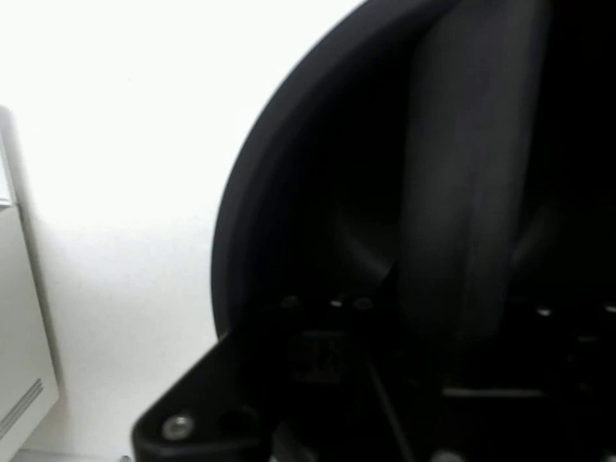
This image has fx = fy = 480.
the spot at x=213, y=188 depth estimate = 17.7 inches
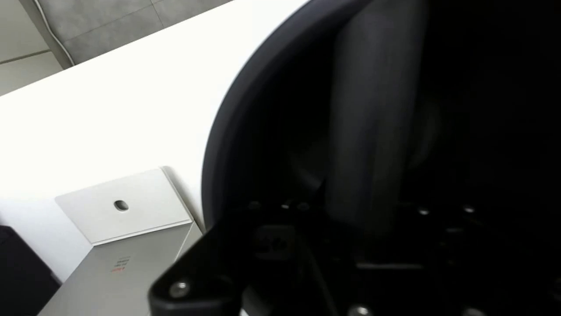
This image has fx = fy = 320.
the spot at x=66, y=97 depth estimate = 16.1 inches
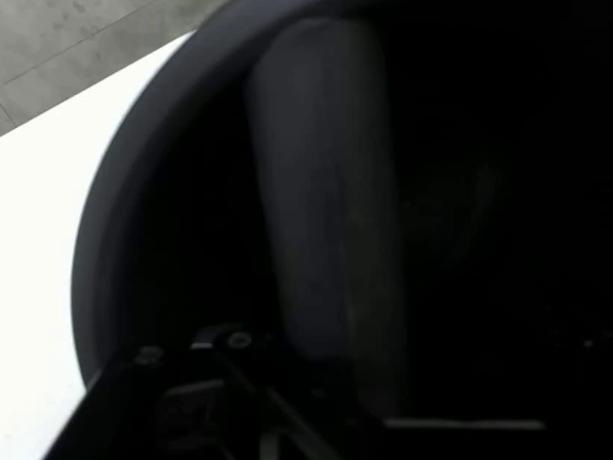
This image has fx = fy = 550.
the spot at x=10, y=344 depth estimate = 10.2 inches
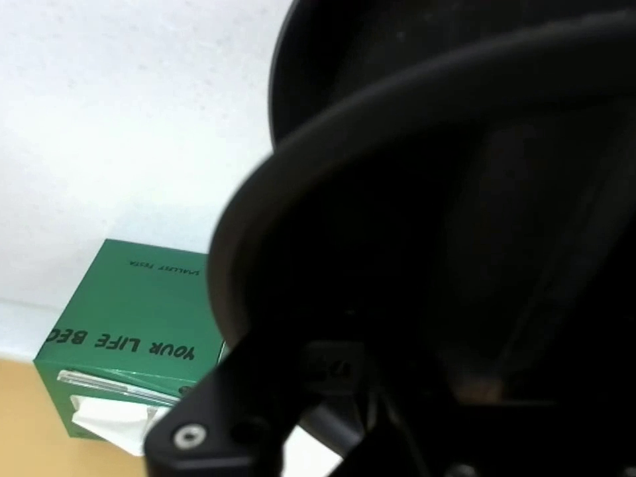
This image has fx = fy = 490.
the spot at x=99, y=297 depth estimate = 14.4 inches
